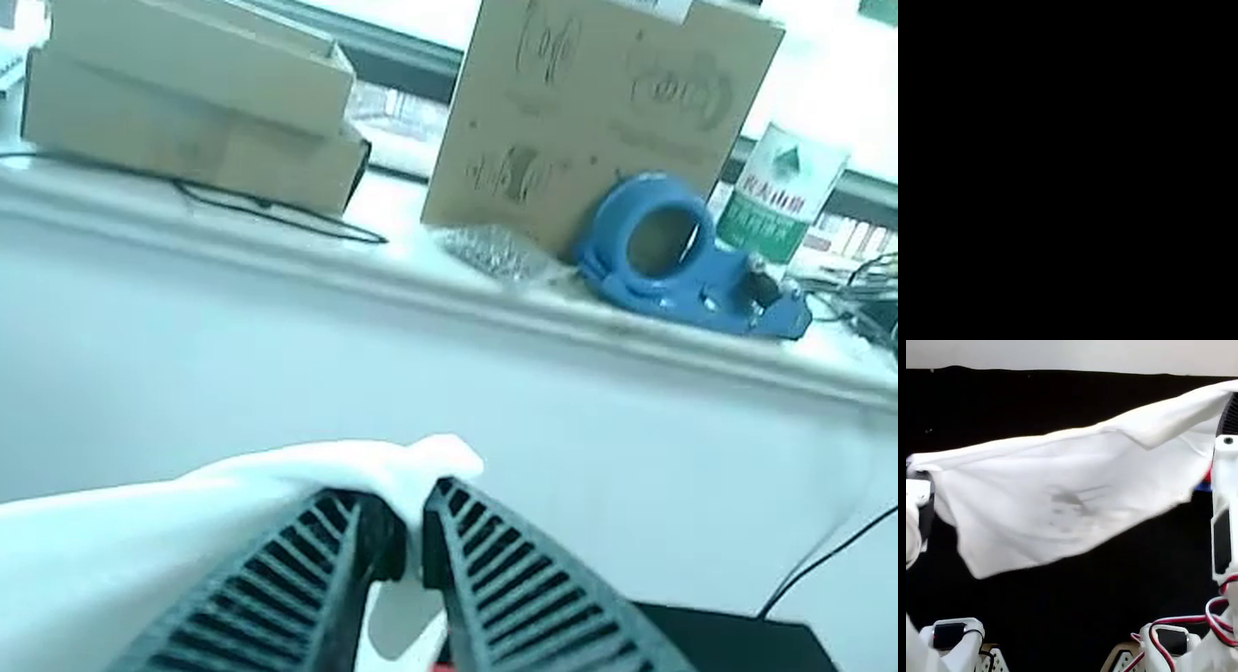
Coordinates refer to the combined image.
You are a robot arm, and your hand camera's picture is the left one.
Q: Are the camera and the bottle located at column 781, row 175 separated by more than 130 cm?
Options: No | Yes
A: No
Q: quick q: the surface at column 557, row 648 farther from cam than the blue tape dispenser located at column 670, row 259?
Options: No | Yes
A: No
